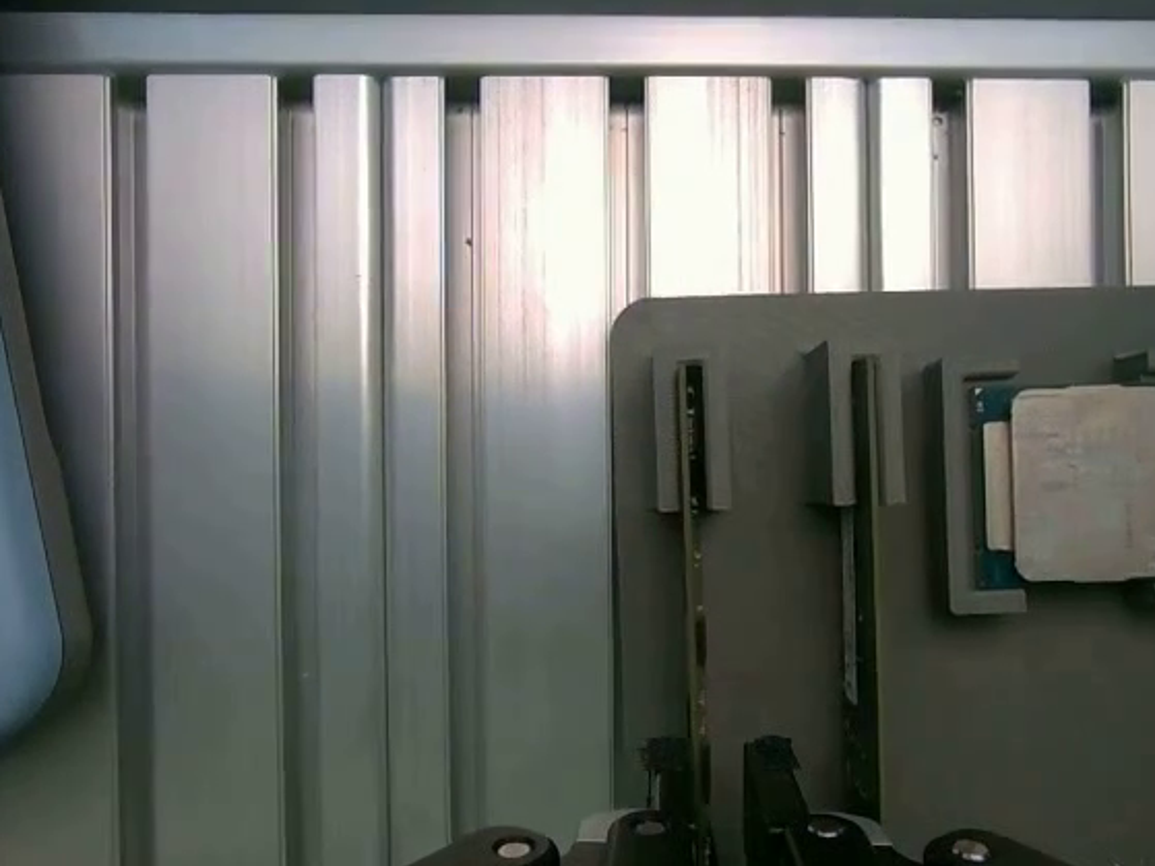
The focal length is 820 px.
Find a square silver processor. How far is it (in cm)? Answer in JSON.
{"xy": [1104, 457], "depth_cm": 18.0}
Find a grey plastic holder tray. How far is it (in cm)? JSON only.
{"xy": [1112, 730], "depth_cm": 19.3}
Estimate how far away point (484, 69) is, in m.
0.200
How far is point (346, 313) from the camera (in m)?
0.198
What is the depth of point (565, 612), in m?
0.197
